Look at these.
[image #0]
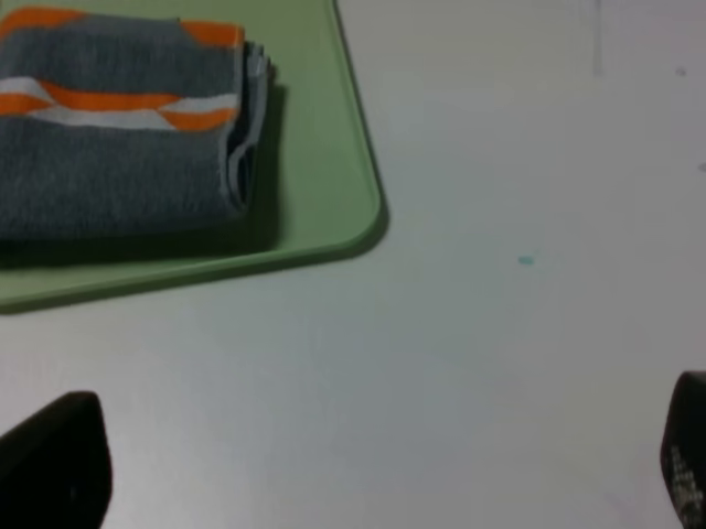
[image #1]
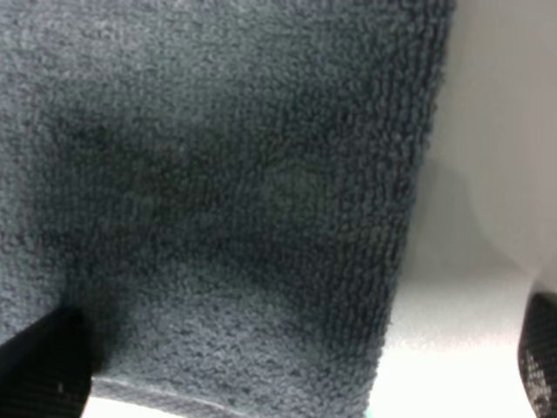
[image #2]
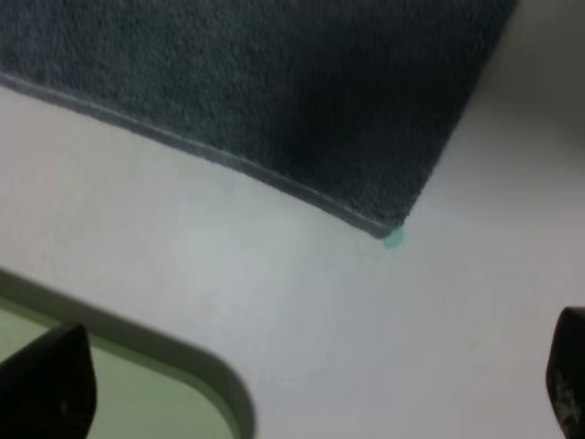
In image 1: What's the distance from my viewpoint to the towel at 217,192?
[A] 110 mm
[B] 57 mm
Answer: A
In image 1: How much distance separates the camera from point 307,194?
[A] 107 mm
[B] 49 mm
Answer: A
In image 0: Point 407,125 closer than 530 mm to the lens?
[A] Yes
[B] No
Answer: A
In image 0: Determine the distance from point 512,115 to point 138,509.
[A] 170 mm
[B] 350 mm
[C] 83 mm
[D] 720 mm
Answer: B
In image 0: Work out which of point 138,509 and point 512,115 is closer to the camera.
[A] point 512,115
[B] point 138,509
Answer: B
